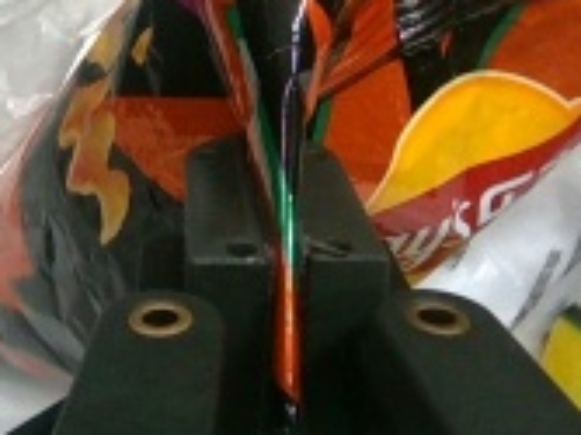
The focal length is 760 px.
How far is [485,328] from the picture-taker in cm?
7.7

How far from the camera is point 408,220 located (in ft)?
0.433

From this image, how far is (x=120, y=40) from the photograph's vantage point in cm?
12.1

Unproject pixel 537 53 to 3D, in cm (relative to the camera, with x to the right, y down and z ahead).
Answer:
(3.7, -2.5, 12.0)

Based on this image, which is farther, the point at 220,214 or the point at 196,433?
the point at 220,214

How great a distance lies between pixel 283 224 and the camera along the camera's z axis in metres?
0.087

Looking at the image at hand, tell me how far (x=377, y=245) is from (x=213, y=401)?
29 millimetres

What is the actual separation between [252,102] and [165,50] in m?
0.024

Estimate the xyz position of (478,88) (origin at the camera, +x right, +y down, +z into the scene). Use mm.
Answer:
(28, -20, 120)

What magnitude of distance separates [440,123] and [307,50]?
37 mm

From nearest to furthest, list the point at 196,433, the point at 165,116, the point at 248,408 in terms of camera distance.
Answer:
the point at 196,433
the point at 248,408
the point at 165,116

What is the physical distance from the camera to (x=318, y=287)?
82 millimetres

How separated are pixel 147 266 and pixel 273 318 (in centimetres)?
1.8

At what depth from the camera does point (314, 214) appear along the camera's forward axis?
0.090 m

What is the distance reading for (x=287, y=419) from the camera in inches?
3.29

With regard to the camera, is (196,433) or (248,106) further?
(248,106)

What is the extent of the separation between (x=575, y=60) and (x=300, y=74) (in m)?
0.053

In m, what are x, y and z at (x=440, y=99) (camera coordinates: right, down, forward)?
(0.022, -0.018, 0.120)

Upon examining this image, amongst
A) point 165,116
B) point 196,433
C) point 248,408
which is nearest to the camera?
point 196,433

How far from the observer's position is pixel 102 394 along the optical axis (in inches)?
2.48

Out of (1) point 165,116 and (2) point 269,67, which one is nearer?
(2) point 269,67

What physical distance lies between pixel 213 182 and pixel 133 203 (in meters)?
0.030

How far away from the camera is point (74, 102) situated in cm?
14.0
